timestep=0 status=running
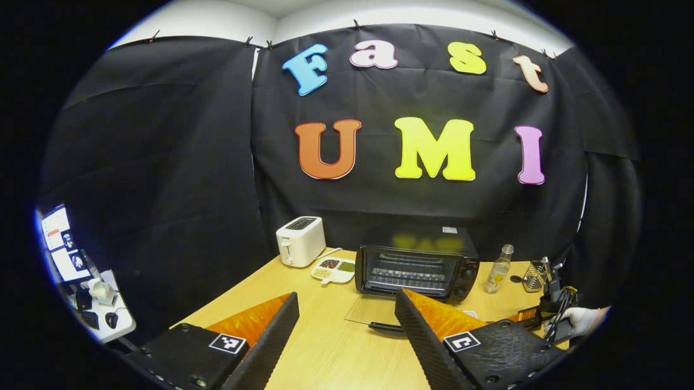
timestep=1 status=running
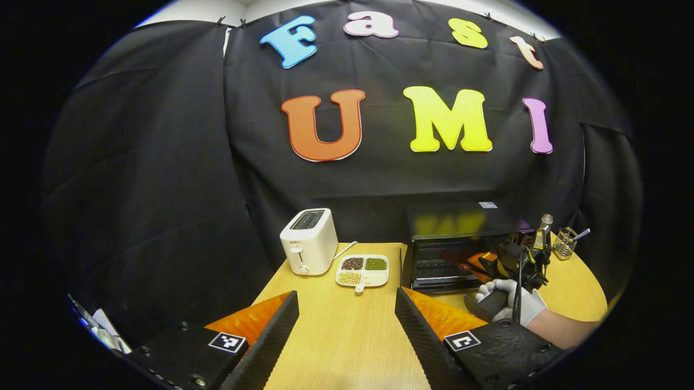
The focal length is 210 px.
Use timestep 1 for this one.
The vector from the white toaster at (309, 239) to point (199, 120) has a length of 22.6 inches.
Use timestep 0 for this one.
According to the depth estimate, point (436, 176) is 29.8 inches from the camera.
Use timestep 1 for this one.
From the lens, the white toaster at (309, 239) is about 19.2 inches away.
